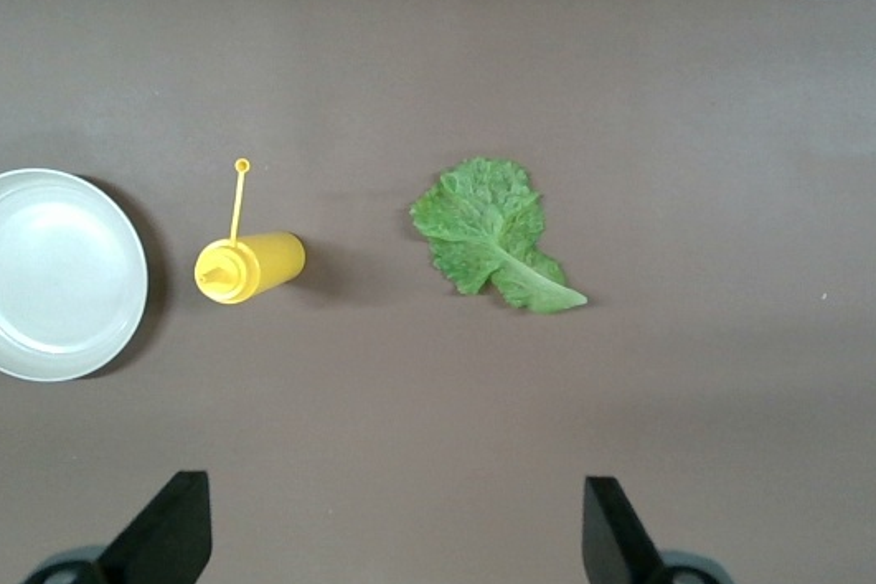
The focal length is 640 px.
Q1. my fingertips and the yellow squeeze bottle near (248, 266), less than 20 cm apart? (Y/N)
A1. N.

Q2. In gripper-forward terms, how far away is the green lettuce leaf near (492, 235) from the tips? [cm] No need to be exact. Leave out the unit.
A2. 42

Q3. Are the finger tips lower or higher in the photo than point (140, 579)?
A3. Higher.

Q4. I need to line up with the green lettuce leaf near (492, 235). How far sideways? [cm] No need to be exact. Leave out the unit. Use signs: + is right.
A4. +6

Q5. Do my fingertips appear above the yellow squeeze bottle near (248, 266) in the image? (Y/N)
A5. N.

